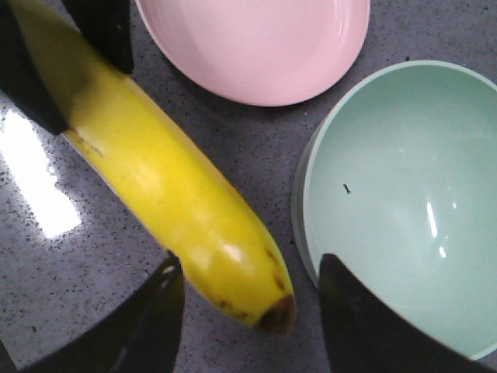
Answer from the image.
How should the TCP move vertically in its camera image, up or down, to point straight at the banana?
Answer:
up
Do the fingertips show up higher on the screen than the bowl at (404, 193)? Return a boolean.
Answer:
false
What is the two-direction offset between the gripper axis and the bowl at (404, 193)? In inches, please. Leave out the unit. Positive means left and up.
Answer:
[-5.5, -2.4]
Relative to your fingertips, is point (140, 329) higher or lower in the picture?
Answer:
lower
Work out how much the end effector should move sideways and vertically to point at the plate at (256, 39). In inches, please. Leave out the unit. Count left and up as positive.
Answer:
[-0.3, +2.7]
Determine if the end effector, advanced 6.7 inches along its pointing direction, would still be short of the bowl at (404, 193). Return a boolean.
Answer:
true
